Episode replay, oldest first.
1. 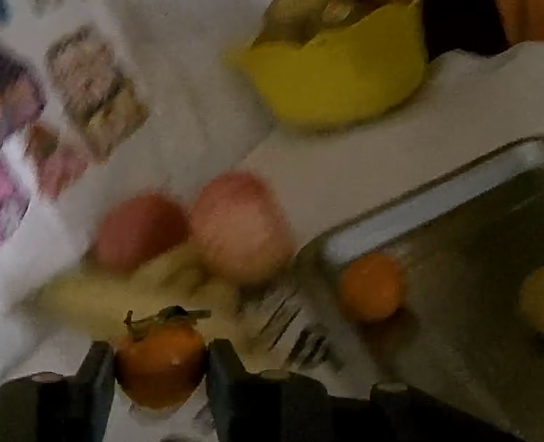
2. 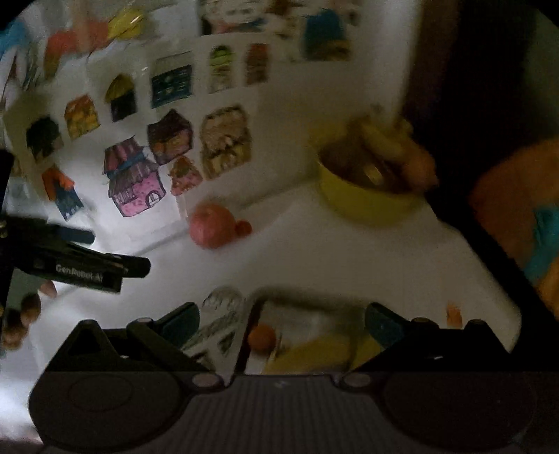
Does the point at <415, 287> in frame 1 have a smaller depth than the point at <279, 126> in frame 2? yep
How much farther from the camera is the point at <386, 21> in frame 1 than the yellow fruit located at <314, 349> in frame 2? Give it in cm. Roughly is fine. 18
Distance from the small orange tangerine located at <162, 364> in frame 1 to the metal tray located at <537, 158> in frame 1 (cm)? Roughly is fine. 30
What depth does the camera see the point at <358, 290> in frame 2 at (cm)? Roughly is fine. 35
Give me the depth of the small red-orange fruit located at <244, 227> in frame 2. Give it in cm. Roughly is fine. 39
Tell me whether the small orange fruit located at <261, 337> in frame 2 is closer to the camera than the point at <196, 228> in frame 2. yep
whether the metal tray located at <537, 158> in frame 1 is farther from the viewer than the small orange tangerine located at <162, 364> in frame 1 yep
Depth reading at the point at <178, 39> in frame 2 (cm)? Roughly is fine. 21
